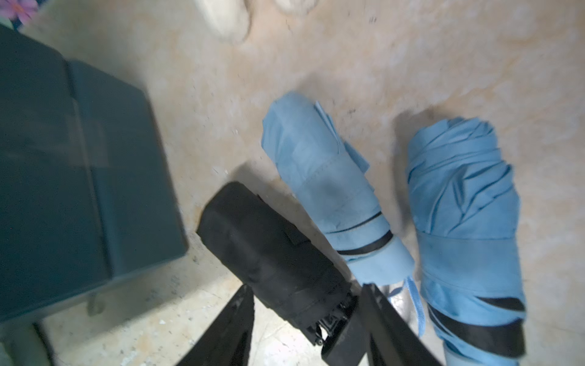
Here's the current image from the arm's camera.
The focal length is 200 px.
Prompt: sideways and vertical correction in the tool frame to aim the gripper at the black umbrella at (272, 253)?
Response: 23 millimeters to the left and 38 millimeters down

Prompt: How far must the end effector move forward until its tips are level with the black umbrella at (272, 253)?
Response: approx. 63 millimeters

